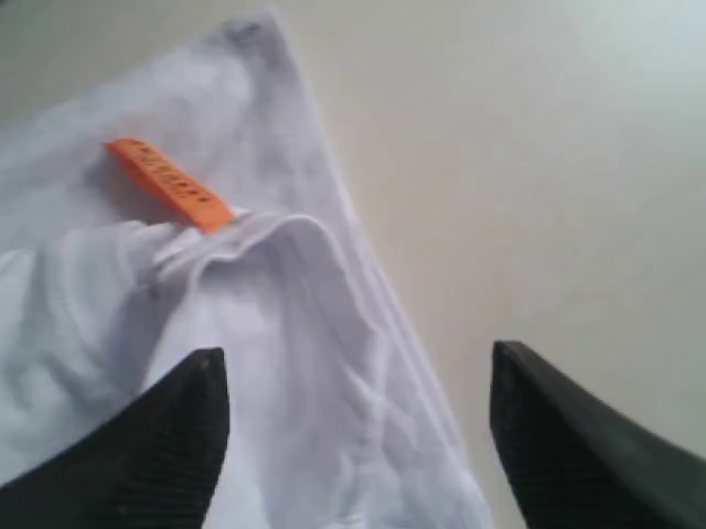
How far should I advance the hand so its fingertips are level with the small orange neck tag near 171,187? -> 8.6 cm.
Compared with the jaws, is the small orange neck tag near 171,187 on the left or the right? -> Left.
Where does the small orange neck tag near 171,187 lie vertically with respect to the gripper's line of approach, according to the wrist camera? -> Up: 2.1 cm.
